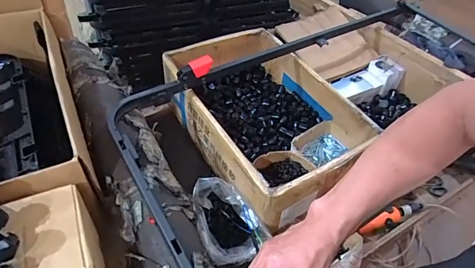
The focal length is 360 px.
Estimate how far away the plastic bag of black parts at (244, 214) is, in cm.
74.6
